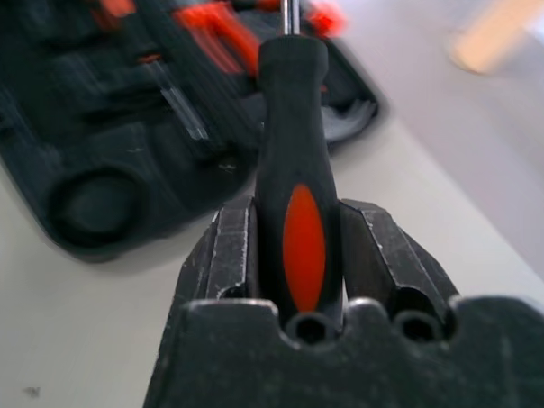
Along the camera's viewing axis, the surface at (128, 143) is 234 millimetres out.
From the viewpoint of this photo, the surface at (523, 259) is 326 millimetres away.
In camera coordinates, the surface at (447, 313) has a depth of 64 millimetres.
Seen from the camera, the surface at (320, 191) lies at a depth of 97 millimetres.
